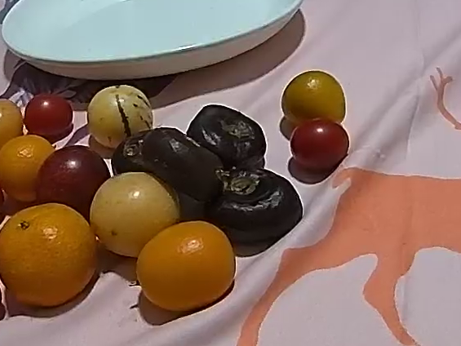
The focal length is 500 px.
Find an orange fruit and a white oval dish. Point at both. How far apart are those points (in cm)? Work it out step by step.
Orange fruit: at (45, 251), depth ≈ 20.0 cm
White oval dish: at (172, 9), depth ≈ 42.2 cm
Offset across the image ≈ 20.2 cm
Depth offset = 42.2 - 20.0 = 22.2 cm
Distance = √(offset across the image² + depth offset²) = √(20.2² + 22.2²) = 30.0 cm
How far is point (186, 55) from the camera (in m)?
0.307
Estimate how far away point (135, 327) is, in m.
0.204
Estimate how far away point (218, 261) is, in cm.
20.0
